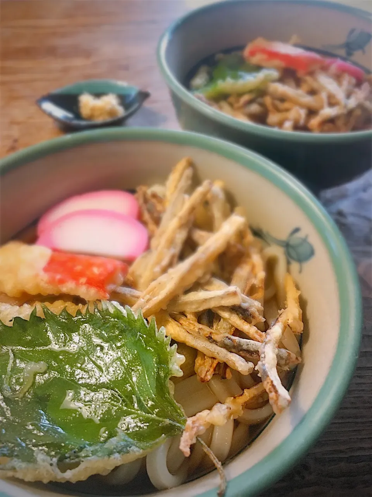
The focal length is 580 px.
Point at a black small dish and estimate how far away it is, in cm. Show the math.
Position in the image: (97, 88)
Endpoints: (40, 108), (148, 95)
Apparent size = √((148 − 40)² + (108 − 95)²) = 109 px
Actual size ≈ 8.6 cm
Distance = focal length × actual size / apparent size = 580 × 8.6 / 109 = 45.8 cm
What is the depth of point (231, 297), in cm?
29.2
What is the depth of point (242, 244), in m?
0.332
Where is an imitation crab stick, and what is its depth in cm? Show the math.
Position in the image: (295, 59)
Endpoints: (244, 49), (363, 71)
Apparent size = √((363 − 244)² + (71 − 49)²) = 121 px
Actual size ≈ 8.9 cm
Distance = focal length × actual size / apparent size = 580 × 8.9 / 121 = 42.7 cm
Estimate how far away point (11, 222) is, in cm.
35.3
